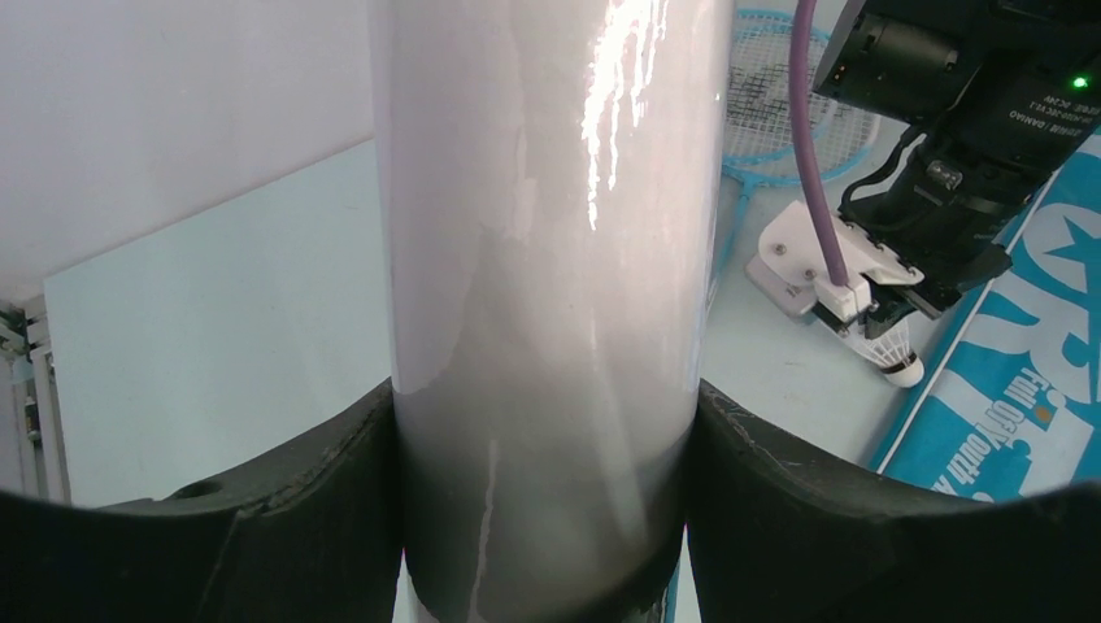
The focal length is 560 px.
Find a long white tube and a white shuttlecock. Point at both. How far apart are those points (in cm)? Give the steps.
Long white tube: pixel (548, 100), depth ≈ 7.7 cm
White shuttlecock: pixel (888, 351), depth ≈ 40.9 cm
Gap in the image plane ≈ 25.5 cm
Depth gap = 40.9 - 7.7 = 33.2 cm
Total distance = sqrt(gap in the image plane^2 + depth gap^2) = sqrt(25.5^2 + 33.2^2) = 41.9 cm
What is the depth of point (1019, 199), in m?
0.27
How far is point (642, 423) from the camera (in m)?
0.09
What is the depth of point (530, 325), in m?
0.09
